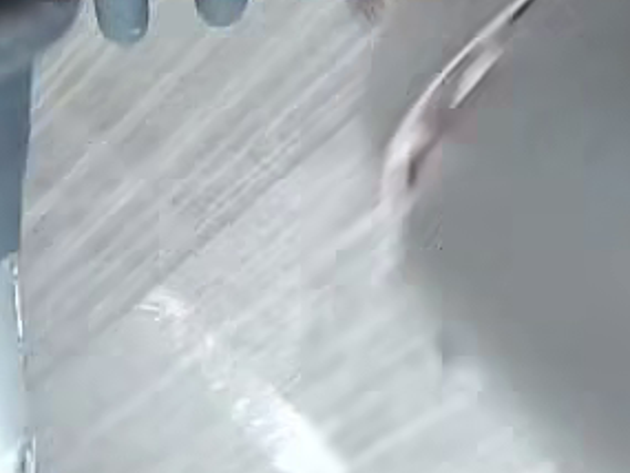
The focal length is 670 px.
How far from the camera would you say the spot at pixel 628,182 is?
Answer: 163 mm
If I drew a straight line from the spot at pixel 299,345 to the spot at pixel 189,434, how long would it be?
Answer: 156 mm
How far away does the spot at pixel 189,434 sit from the point where this was shot?
Answer: 697 mm
Roughly how far is the spot at pixel 628,182 from the spot at pixel 113,153 in the actual scene?
Answer: 509 mm
distance the spot at pixel 189,295 and the spot at pixel 297,295
Answer: 104 mm
Find the distance between the spot at pixel 189,295 and the camera.
Answer: 649 mm
What's the distance from my viewpoint to the spot at pixel 217,118?
Answer: 600 mm
